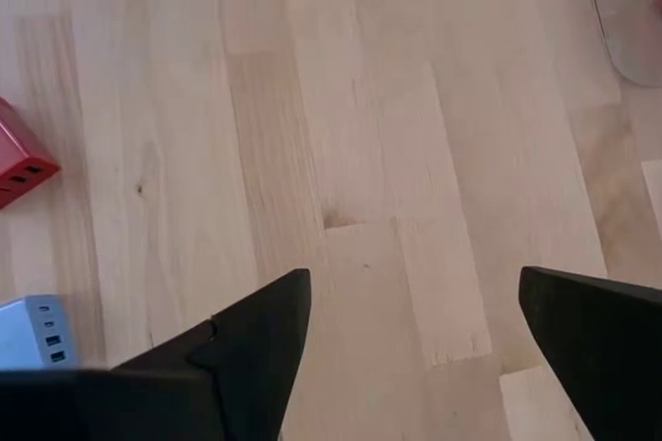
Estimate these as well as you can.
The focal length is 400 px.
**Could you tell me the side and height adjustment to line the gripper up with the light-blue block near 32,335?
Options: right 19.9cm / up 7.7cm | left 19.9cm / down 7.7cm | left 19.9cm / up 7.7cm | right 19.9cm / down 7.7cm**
left 19.9cm / down 7.7cm

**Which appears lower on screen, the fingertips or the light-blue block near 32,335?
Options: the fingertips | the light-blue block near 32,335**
the light-blue block near 32,335

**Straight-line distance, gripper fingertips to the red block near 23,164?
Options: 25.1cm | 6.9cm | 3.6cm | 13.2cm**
25.1cm

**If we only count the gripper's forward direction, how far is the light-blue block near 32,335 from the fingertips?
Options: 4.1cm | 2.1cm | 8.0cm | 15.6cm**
8.0cm

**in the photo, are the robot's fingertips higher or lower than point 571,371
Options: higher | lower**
higher

